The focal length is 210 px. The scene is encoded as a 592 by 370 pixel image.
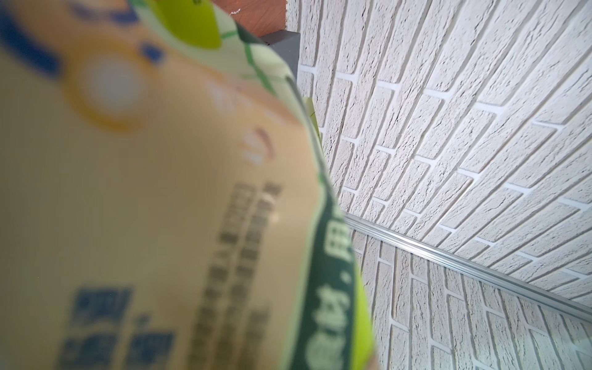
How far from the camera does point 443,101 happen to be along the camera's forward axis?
0.43m

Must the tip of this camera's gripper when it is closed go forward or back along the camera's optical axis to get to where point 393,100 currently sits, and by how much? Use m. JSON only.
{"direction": "forward", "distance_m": 0.364}

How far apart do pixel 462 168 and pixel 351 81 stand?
1.062ft

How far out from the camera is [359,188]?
0.64 m

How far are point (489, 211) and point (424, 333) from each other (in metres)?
0.34

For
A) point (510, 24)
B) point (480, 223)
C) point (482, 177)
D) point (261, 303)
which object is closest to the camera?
point (261, 303)

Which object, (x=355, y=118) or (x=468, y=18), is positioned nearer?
(x=468, y=18)

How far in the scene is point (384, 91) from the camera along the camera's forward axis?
457mm

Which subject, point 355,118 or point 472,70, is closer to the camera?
point 472,70

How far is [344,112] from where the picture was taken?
1.704 feet

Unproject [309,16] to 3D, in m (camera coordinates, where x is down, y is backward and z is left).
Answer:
(-0.320, -0.431, -0.051)

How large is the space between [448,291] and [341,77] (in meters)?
0.65

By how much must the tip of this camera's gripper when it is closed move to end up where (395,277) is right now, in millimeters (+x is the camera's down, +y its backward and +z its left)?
(224, -542, -340)

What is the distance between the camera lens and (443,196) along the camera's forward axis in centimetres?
54.7

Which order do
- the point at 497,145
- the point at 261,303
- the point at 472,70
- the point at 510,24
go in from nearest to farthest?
1. the point at 261,303
2. the point at 510,24
3. the point at 472,70
4. the point at 497,145

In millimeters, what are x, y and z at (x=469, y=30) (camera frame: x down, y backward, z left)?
(-240, -352, -314)

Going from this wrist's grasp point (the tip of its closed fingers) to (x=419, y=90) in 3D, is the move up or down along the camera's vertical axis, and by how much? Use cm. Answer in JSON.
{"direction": "up", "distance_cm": 22.8}

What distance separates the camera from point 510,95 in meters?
0.38

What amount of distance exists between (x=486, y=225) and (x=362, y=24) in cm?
56.7

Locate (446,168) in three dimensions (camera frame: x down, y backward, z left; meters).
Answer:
(-0.030, -0.501, -0.391)

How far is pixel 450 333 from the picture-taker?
54.5 cm

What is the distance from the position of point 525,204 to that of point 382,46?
47.8cm

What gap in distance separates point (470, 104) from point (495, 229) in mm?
345

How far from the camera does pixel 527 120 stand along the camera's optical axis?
393 mm

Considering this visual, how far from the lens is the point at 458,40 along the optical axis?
365mm

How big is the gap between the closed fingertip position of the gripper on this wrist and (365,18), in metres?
0.48
